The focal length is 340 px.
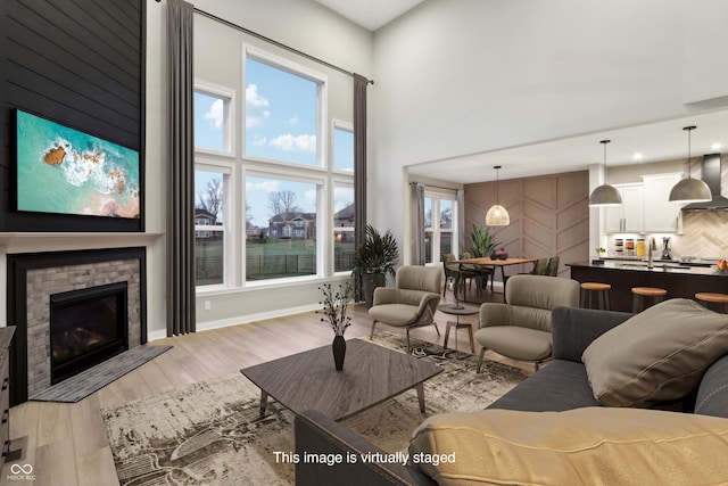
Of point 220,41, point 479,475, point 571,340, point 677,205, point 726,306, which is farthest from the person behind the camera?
point 677,205

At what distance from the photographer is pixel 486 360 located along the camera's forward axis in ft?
11.7

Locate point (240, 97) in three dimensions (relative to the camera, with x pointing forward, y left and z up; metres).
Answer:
(5.11, 1.83, 2.16)

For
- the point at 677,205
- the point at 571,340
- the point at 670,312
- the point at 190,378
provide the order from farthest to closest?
the point at 677,205 → the point at 190,378 → the point at 571,340 → the point at 670,312

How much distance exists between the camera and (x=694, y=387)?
1383 mm

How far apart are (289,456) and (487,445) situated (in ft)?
5.93

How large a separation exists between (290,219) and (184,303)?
215 cm

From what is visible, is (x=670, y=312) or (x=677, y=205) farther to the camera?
(x=677, y=205)

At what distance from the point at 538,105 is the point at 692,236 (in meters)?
4.02

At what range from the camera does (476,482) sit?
615 millimetres

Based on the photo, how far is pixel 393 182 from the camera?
6691mm

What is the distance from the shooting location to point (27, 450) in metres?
2.14

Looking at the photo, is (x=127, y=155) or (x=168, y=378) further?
(x=127, y=155)

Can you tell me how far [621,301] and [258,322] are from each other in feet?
17.2

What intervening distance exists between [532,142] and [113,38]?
5.32m

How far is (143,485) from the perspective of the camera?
183 centimetres

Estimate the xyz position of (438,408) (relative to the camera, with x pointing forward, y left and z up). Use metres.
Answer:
(2.62, -0.57, -1.25)

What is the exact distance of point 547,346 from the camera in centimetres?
267

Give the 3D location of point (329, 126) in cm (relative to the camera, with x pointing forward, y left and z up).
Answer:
(628, 63, 211)

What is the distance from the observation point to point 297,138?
6016mm

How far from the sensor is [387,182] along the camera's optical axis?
6.80m

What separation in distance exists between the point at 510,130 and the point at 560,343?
358 centimetres

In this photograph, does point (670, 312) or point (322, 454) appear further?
point (670, 312)
